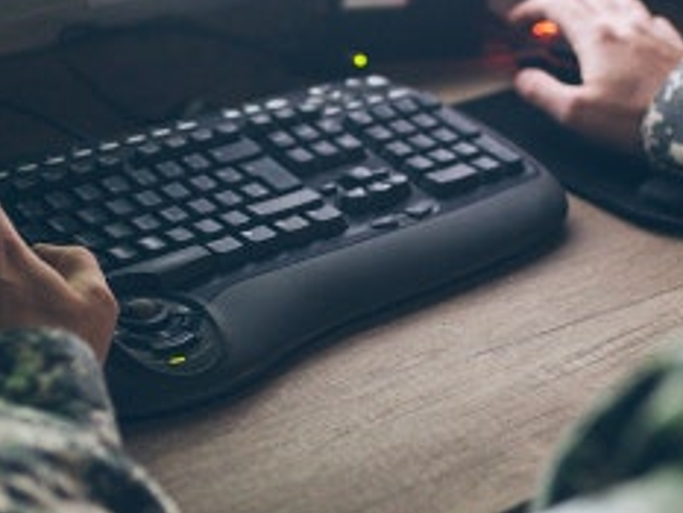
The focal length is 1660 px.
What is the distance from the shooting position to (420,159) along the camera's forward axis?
3.51ft

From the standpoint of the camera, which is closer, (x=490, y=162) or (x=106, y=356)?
(x=106, y=356)

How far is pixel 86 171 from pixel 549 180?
0.30m

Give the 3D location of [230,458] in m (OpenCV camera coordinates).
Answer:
(-0.06, 0.10, 0.84)

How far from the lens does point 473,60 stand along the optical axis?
1325 millimetres

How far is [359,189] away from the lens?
1.03 metres

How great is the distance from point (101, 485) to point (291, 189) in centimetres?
36

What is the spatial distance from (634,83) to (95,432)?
0.58 metres

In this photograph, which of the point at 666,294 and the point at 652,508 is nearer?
the point at 652,508

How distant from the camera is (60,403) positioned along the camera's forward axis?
744 mm

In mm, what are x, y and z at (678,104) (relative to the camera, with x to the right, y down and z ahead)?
(225, -102, 1124)

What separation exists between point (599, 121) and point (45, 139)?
0.39m

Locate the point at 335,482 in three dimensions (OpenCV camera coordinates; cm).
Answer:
(0, 11, 83)

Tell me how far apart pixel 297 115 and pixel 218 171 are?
0.09 metres

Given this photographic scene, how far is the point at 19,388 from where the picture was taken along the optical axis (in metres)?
0.75

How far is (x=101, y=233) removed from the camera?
954 mm

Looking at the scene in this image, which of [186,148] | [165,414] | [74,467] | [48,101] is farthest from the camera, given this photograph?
[48,101]

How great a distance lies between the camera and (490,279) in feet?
3.36

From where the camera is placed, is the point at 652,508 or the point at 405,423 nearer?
the point at 652,508

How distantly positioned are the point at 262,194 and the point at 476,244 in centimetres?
13

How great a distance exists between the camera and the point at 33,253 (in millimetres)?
874

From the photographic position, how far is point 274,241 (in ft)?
3.18

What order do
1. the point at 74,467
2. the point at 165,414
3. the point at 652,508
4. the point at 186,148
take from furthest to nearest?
1. the point at 186,148
2. the point at 165,414
3. the point at 74,467
4. the point at 652,508
